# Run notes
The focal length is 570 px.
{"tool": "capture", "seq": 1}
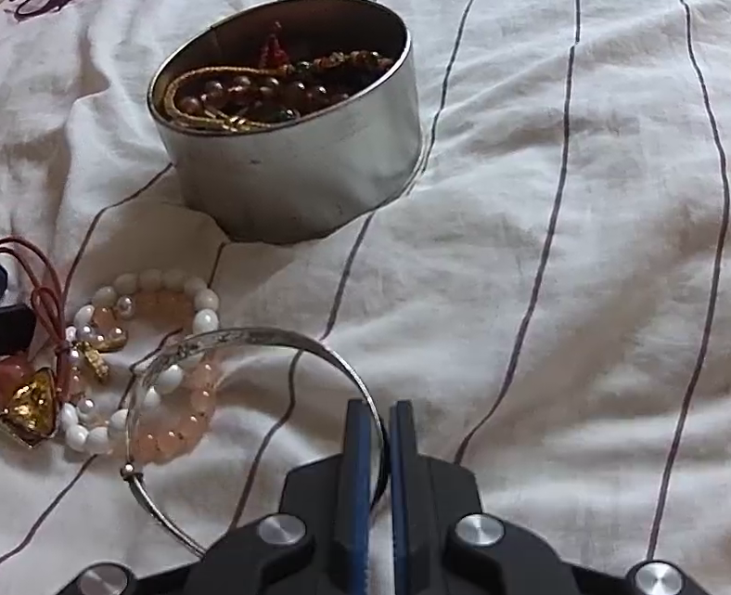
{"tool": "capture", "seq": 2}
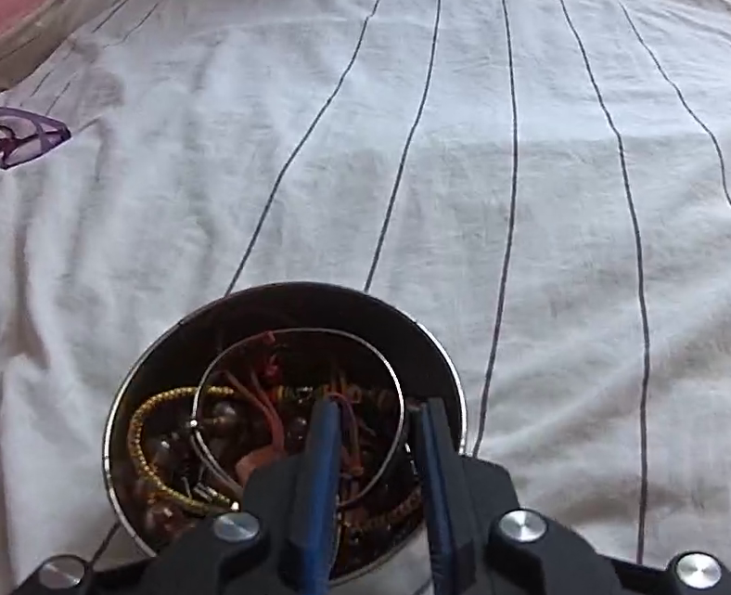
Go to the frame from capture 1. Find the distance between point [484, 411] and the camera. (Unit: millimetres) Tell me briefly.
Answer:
The depth of point [484, 411] is 140 millimeters.
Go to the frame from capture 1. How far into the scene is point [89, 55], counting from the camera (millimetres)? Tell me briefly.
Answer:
The camera's distance to point [89, 55] comes out to 261 millimeters.
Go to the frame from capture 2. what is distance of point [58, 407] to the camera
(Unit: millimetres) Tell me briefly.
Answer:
Along the camera's viewing axis, point [58, 407] is 178 millimeters out.
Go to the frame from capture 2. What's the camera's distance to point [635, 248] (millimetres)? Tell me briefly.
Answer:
Point [635, 248] has a depth from the camera of 215 millimeters.
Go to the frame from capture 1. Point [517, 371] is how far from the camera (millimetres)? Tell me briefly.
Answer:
The distance between the lens and point [517, 371] is 141 millimeters.
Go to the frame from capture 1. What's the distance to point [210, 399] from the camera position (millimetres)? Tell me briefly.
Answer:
The distance between the lens and point [210, 399] is 161 millimeters.
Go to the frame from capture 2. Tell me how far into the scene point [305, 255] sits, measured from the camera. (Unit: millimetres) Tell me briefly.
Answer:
Point [305, 255] is at a depth of 243 millimeters.
